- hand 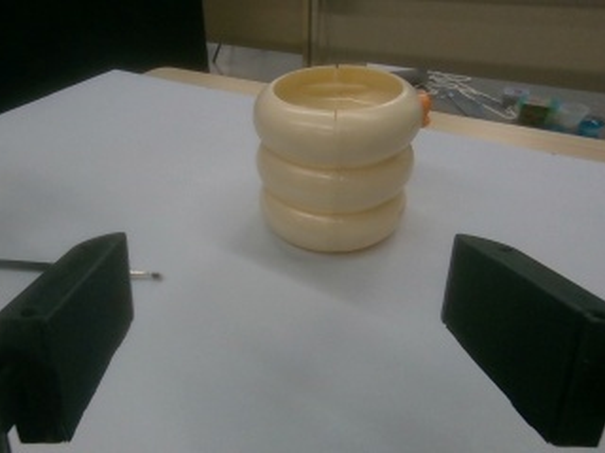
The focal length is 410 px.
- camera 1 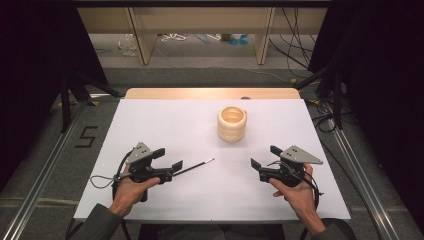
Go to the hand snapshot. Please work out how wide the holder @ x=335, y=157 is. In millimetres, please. The width across the holder @ x=335, y=157 works out to 97 millimeters.
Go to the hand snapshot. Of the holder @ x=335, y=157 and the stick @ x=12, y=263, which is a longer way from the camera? Ranking the holder @ x=335, y=157 and the stick @ x=12, y=263 by depth, the farther comes out as the stick.
